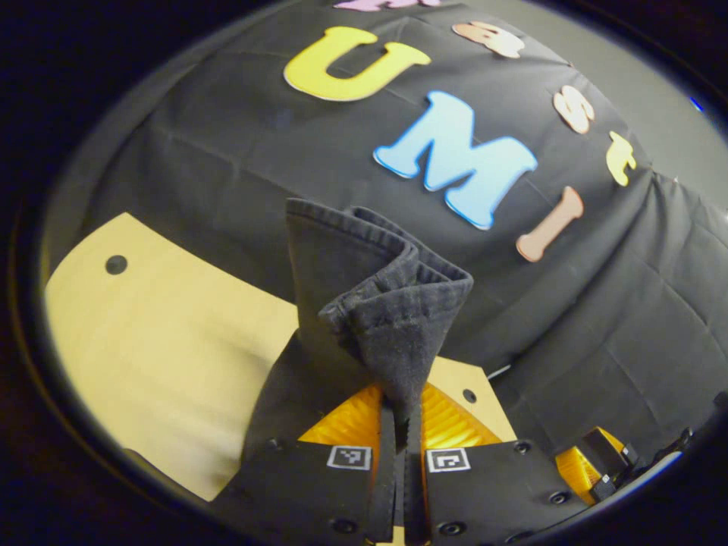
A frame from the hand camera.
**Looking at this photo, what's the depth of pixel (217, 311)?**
Approx. 37.2 cm.

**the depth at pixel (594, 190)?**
Approx. 45.0 cm.

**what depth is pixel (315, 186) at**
Approx. 50.7 cm.

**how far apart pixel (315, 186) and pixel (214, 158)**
Approx. 32.8 cm.

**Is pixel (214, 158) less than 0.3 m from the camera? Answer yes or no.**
No.

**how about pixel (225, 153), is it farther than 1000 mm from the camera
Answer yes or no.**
No.

